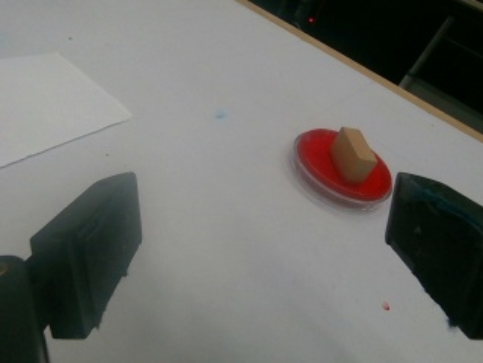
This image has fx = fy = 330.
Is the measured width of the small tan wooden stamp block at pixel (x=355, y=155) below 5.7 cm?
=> yes
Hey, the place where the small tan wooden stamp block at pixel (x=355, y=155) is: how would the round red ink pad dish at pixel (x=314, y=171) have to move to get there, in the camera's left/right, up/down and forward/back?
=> right 2.4 cm, up 1.1 cm, back 1.2 cm
